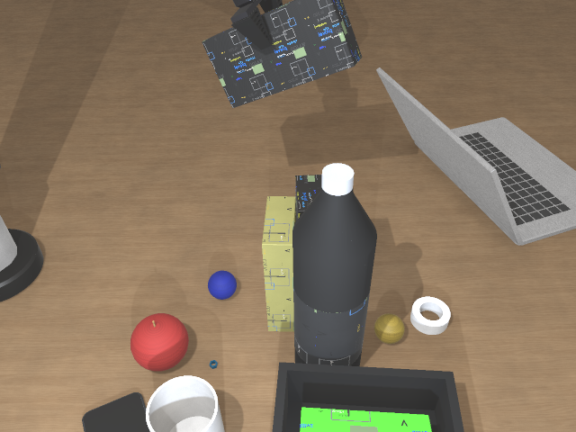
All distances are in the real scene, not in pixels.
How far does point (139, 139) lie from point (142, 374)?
22.78 inches

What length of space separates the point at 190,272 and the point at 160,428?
0.892ft

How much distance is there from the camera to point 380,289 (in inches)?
30.50

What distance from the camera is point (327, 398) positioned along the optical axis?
24.66 inches

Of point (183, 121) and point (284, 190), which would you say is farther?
point (183, 121)

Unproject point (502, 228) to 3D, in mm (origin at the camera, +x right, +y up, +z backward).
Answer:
(359, -20, -855)

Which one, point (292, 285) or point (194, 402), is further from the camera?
point (292, 285)

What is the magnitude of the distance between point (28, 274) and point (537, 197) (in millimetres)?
858

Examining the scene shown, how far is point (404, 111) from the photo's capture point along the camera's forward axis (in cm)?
93.9

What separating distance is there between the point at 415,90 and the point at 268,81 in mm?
707

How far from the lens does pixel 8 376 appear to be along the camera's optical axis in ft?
2.217

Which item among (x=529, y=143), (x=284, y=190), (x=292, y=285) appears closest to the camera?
(x=292, y=285)

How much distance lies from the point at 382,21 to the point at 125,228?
107.7cm

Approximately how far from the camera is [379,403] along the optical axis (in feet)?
2.053

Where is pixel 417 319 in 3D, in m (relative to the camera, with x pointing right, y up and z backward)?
(0.179, -0.144, -0.709)

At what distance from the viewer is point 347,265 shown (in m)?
0.503

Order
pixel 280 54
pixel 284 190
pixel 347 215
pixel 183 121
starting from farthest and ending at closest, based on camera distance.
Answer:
pixel 183 121, pixel 284 190, pixel 280 54, pixel 347 215

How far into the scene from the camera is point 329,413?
1.792 feet

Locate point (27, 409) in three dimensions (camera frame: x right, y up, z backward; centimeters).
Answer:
(-32.6, -24.3, -64.0)

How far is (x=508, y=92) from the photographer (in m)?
1.218

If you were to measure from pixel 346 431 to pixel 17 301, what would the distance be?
53.7 cm

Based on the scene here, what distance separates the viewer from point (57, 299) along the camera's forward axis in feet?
2.533

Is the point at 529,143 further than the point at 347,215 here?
Yes
